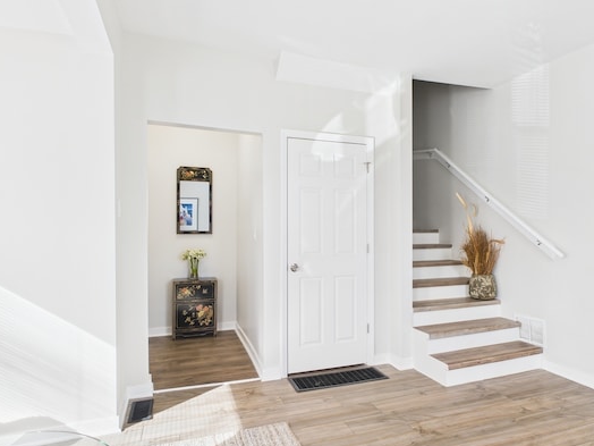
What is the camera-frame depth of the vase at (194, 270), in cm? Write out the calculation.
Opposite edges: (194, 257), (192, 279)
Physical span parallel to the image plane: about 26.8 cm
Span in pixels = sqrt((194 - 192)^2 + (279 - 257)^2) = 22 px
Focal length: about 420 px
Distance = focal length * physical span / span in pixels = 420 * 26.8 / 22 = 511.6 cm
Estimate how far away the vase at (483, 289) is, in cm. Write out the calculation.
Opposite edges: (468, 288), (497, 288)
Physical span parallel to the image plane: about 27.8 cm
Span in pixels = 497 - 468 = 29 px
Distance = focal length * physical span / span in pixels = 420 * 27.8 / 29 = 402.6 cm
